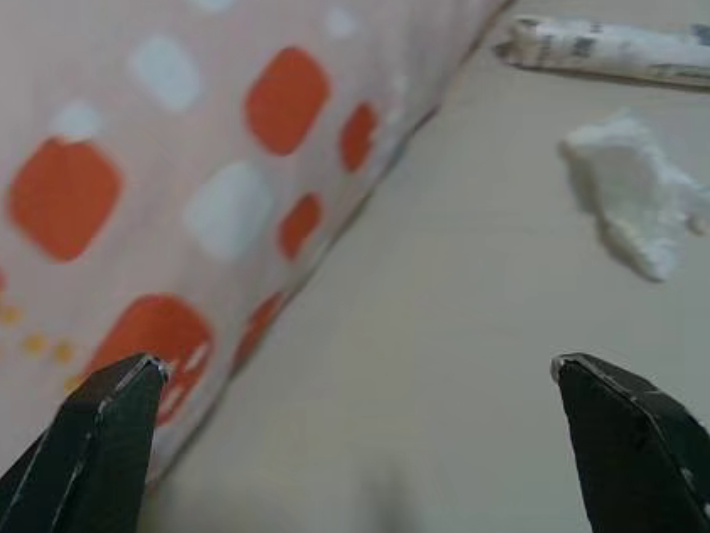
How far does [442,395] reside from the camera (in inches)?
9.36

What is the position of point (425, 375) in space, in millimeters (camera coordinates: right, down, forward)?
(24, 38, 241)

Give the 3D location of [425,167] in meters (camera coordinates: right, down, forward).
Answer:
(0.030, -0.042, 0.293)

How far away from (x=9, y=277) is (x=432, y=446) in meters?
0.14

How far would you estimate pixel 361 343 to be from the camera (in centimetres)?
24.6

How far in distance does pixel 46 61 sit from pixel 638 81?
0.27 metres

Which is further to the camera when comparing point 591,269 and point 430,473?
point 591,269

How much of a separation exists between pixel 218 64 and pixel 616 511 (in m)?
0.16

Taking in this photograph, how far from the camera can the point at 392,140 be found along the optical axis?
25.3cm

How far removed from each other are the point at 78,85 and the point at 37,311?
0.197 feet

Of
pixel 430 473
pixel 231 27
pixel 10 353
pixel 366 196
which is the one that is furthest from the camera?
pixel 366 196

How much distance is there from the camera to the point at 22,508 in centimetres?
7.0

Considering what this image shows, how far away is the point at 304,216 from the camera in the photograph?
21.6cm

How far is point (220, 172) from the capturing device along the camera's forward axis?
19.1cm

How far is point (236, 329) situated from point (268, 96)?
0.07m

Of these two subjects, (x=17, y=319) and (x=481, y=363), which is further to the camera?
(x=481, y=363)

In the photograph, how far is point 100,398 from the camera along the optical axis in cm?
8.7

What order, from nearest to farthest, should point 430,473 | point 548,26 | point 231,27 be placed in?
point 231,27 → point 430,473 → point 548,26

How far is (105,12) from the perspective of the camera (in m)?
0.18

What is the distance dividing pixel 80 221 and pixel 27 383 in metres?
0.04

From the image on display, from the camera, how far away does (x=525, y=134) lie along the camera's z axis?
308 millimetres

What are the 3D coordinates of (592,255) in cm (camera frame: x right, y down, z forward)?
(9.2, -0.4, 27.3)
